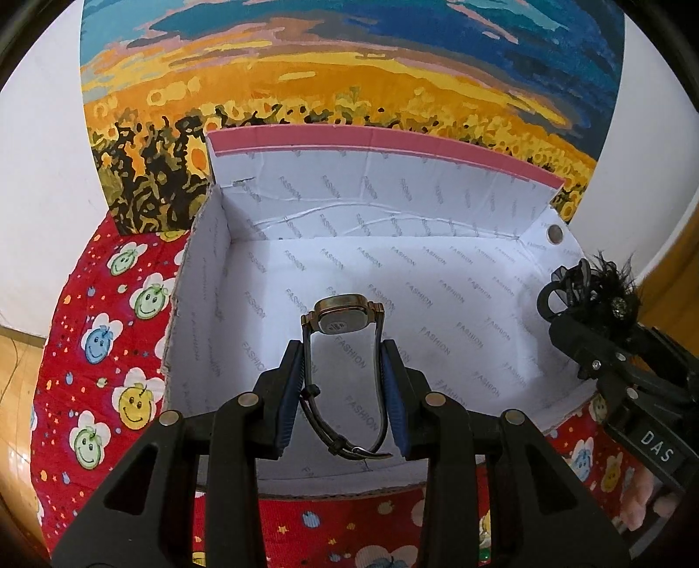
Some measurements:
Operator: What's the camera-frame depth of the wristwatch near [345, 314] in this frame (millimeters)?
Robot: 123
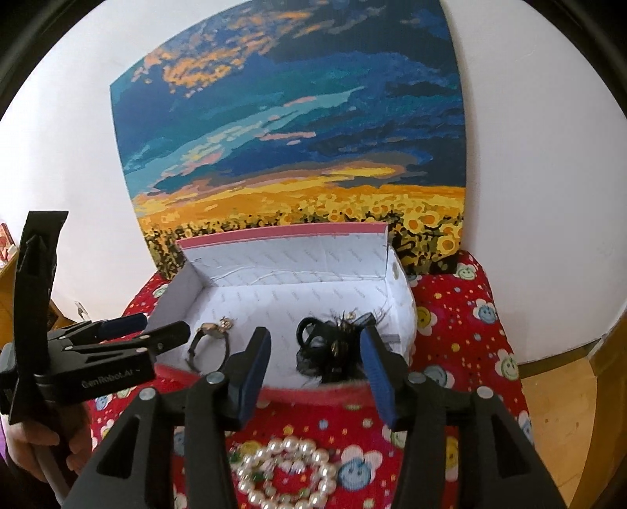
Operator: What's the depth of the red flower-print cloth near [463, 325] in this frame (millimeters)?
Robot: 223
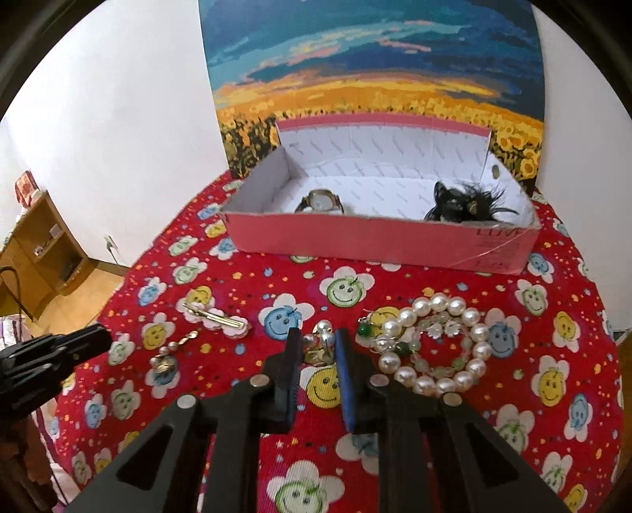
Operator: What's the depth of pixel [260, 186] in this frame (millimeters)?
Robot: 269
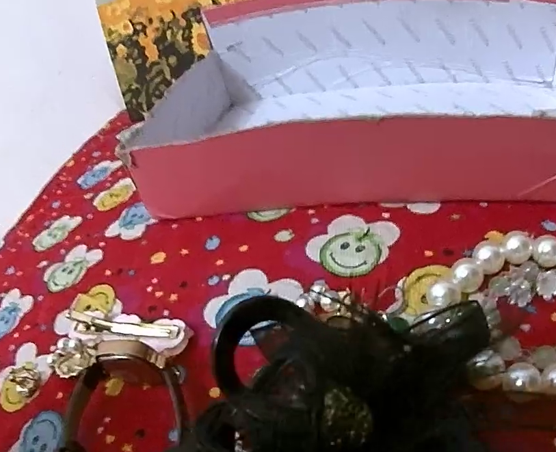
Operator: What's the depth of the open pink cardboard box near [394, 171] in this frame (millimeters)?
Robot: 185
